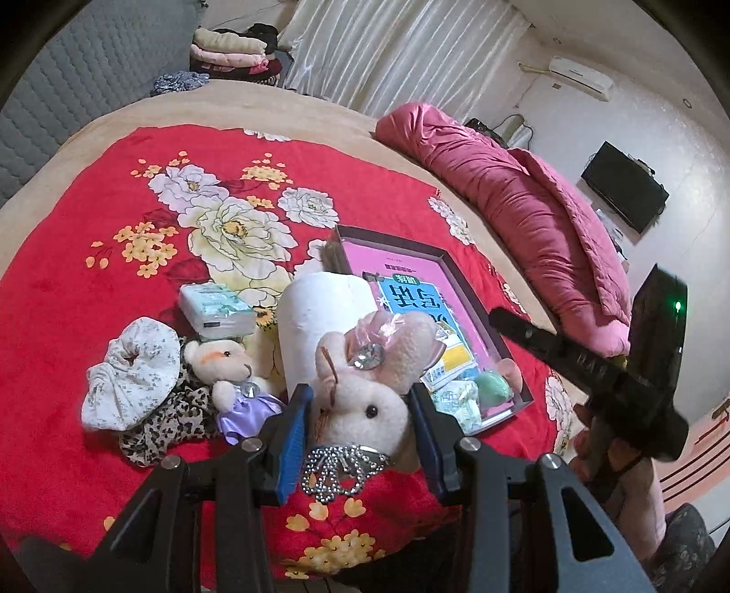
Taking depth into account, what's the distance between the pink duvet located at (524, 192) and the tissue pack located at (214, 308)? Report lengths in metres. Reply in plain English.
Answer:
It comes to 0.937 metres.
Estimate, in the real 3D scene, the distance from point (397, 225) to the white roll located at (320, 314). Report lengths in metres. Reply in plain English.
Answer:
About 0.389 metres.
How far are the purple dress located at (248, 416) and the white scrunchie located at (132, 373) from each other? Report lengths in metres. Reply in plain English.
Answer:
Estimated: 0.091 metres.
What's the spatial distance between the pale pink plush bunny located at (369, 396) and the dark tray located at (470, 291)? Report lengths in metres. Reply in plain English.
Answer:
Straight line: 0.391 metres.
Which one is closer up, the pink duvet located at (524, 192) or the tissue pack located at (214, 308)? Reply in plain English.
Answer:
The tissue pack is closer.
